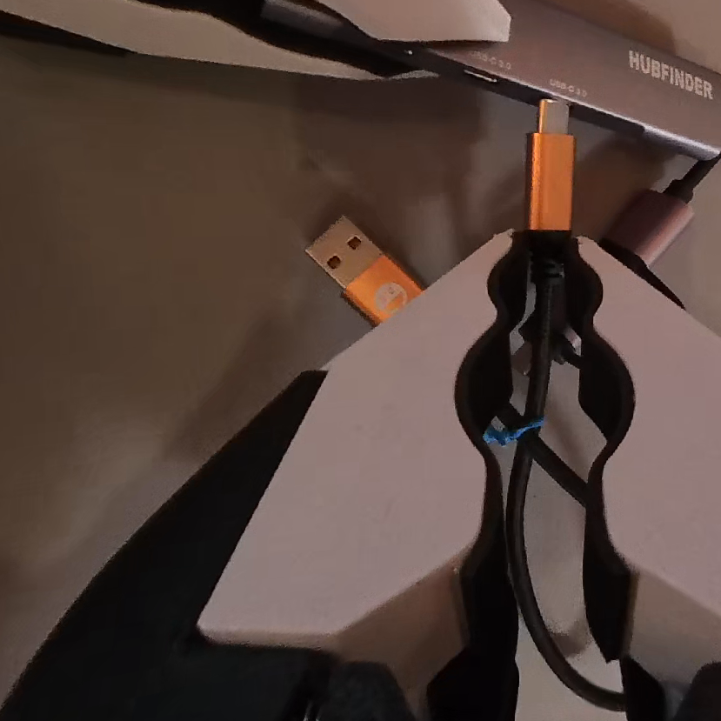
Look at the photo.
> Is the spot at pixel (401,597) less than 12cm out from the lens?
yes
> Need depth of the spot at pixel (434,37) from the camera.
12.3cm
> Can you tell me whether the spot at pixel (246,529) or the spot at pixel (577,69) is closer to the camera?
the spot at pixel (246,529)
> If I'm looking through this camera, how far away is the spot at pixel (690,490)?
7.2cm
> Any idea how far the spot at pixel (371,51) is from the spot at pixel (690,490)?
10.1cm
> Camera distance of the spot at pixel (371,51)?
13.2cm
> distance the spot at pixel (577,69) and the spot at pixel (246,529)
11.0cm
